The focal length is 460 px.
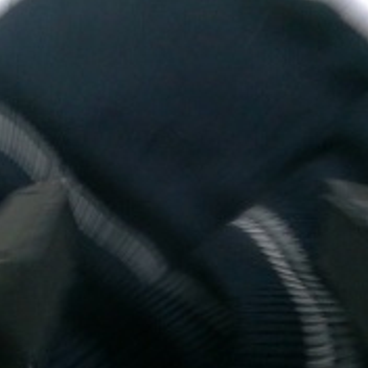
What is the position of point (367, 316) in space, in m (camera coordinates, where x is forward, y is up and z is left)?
(0.083, -0.024, -0.033)

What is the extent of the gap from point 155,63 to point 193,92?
23mm

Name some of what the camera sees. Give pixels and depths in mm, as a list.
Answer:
- garment (166, 84): 203 mm

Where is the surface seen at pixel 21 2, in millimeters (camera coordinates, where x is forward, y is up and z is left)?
(231, 93, 83)

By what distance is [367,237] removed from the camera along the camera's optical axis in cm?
8.4

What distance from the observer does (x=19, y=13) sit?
22.5cm

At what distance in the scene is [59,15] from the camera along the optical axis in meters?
0.22

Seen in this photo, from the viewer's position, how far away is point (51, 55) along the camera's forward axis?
0.666 feet

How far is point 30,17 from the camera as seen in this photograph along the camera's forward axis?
22.2 centimetres

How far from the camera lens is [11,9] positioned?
0.750 feet

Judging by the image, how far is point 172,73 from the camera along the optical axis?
0.21m

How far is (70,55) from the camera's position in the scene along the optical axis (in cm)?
20.4

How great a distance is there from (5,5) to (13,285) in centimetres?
20.9
